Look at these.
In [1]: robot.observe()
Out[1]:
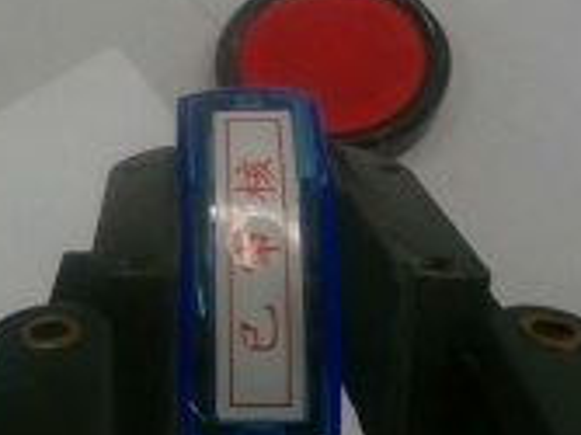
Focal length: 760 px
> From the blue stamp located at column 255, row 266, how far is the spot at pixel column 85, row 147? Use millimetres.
154 millimetres.
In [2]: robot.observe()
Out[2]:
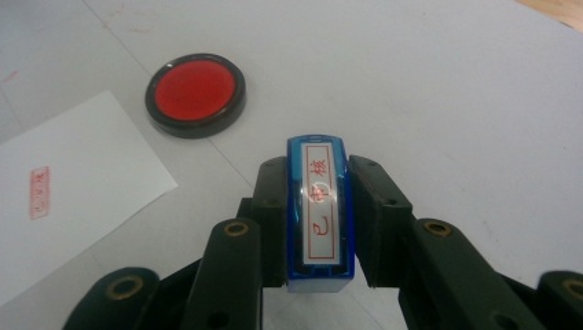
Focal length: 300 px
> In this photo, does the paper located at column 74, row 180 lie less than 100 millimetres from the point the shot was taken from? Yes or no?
No.
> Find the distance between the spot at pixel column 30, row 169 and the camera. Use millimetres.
189 millimetres.
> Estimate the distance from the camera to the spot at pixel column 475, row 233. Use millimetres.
169 millimetres.
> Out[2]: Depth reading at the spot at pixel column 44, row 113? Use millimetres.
212 millimetres.
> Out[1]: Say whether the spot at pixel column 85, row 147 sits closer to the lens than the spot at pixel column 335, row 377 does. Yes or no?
No.
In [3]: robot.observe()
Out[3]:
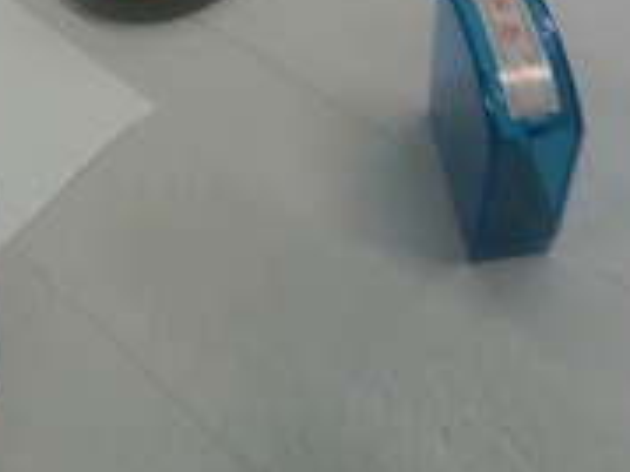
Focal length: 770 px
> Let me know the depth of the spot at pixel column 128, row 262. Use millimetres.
203 millimetres.
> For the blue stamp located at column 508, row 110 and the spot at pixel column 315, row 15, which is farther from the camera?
The spot at pixel column 315, row 15.
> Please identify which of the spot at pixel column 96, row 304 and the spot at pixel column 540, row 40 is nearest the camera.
The spot at pixel column 540, row 40.
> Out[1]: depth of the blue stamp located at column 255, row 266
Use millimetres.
87 millimetres.
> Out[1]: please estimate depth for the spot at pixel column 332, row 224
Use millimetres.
92 millimetres.
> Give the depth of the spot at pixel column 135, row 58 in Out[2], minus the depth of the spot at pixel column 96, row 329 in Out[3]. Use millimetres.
43 millimetres.
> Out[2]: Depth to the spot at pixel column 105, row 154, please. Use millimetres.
194 millimetres.
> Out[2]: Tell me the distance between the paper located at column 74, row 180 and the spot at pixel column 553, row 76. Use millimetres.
348 millimetres.
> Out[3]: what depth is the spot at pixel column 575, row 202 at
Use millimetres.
204 millimetres.
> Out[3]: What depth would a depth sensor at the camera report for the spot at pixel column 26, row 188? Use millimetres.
216 millimetres.
